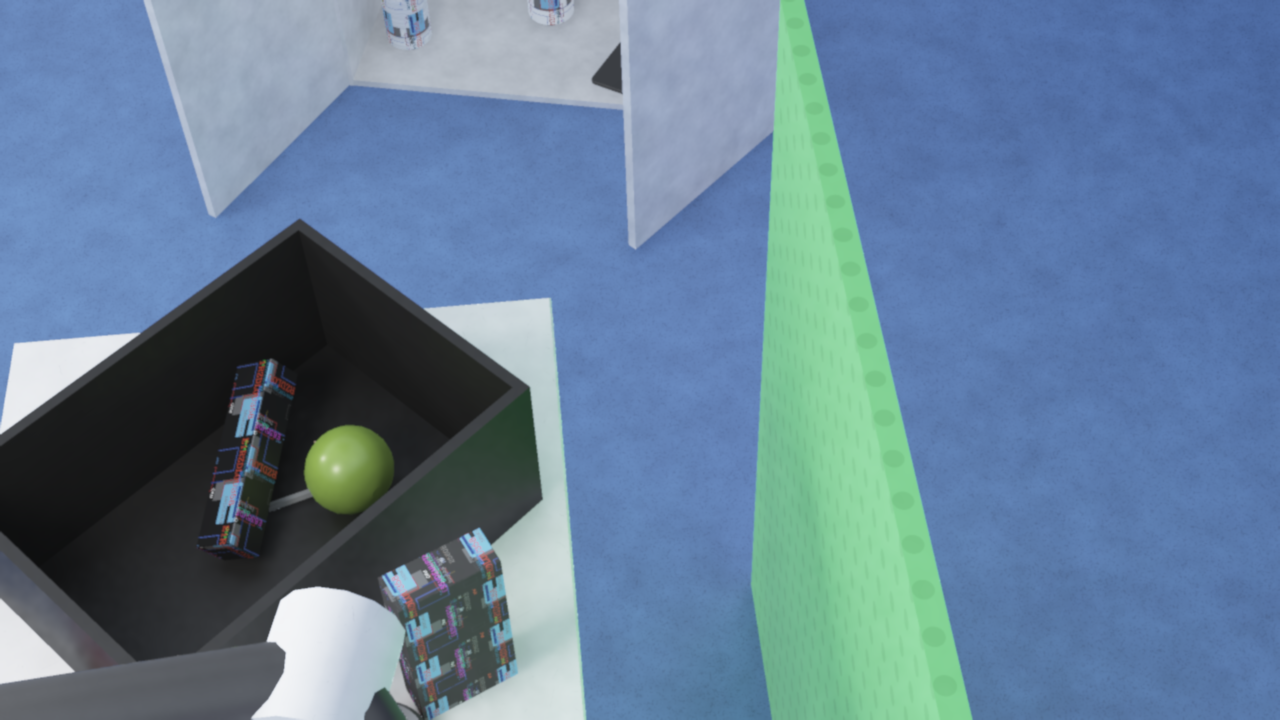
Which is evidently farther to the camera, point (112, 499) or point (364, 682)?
point (112, 499)

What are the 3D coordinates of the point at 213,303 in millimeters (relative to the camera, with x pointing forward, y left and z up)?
(1604, 384, 51)

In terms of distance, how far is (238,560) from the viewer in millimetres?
1613

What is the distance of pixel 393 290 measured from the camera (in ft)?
5.222

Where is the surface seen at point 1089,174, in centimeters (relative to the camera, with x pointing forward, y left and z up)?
(274.4, -69.3, 28.6)

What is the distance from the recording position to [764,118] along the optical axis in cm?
276.9

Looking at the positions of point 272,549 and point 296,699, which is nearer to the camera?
point 296,699

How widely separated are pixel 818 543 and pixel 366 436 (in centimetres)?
41.9

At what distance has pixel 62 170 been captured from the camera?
9.183 ft

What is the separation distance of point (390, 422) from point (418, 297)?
3.034 feet

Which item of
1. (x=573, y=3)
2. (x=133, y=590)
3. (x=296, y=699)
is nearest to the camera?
(x=296, y=699)

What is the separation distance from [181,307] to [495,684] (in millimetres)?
435

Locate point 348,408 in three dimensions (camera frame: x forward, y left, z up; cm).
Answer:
(172.0, 28.2, -4.7)

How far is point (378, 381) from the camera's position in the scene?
68.24 inches

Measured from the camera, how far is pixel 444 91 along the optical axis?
2.887m

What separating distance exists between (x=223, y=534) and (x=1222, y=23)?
205.0 cm

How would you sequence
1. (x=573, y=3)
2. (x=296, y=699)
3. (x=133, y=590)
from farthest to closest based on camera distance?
(x=573, y=3) > (x=133, y=590) > (x=296, y=699)

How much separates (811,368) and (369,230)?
129.4 centimetres

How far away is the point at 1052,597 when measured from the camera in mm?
2273

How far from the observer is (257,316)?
1662mm

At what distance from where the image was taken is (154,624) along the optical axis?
1.573 meters

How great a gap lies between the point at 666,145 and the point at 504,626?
1.232 meters

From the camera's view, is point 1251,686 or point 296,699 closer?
point 296,699
